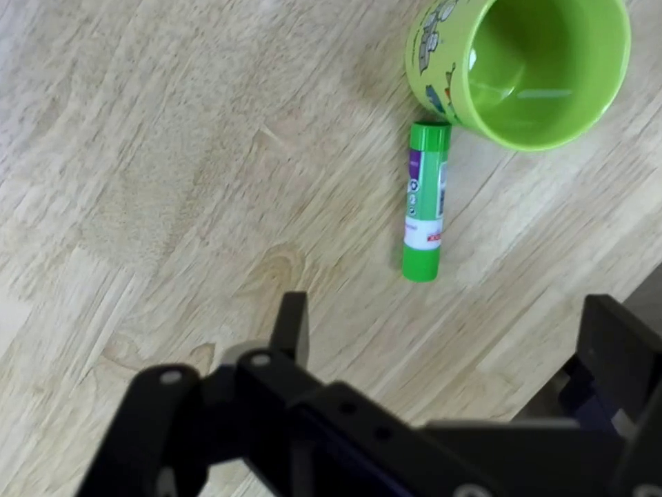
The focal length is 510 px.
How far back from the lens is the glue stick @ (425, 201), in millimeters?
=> The camera is 327 mm from the glue stick @ (425, 201).
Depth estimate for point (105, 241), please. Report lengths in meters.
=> Somewhere near 0.330 m.
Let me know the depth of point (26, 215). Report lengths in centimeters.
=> It's about 31.7 cm away.
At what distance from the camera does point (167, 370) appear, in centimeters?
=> Around 11.0 cm.
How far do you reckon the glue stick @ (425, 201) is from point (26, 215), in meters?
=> Around 0.247 m, point to point.
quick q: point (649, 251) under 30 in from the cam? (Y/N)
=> Y.
